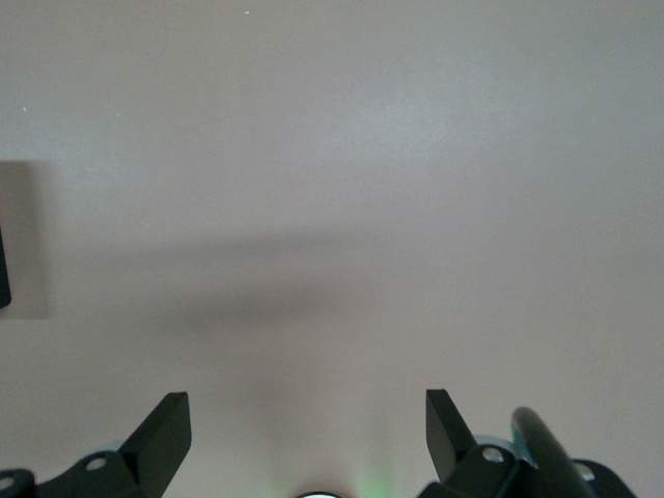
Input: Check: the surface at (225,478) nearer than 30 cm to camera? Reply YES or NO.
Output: NO.
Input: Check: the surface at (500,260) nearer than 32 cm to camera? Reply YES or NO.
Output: NO.
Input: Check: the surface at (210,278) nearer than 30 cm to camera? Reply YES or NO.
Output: NO.
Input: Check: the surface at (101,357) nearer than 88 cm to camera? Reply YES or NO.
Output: YES.
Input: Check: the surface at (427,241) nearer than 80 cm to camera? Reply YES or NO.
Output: YES.
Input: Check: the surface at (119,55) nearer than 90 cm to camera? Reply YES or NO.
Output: YES.
